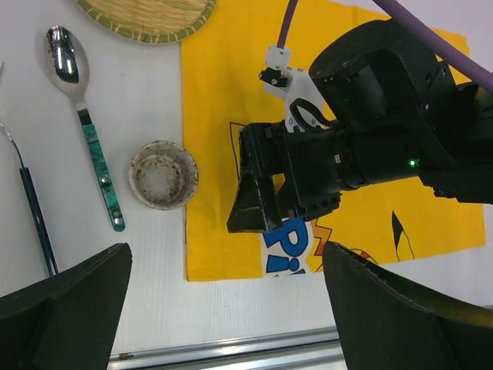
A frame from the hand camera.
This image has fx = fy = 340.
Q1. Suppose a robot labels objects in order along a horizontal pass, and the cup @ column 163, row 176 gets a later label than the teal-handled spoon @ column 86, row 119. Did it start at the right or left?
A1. Left

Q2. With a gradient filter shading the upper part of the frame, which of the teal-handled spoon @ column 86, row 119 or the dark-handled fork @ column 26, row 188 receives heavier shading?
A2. The teal-handled spoon

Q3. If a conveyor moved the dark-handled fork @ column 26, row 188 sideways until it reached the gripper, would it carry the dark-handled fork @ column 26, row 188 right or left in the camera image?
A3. Right

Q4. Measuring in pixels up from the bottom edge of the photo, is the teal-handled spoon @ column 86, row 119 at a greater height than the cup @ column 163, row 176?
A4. Yes

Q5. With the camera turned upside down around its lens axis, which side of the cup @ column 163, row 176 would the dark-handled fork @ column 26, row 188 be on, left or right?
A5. Right

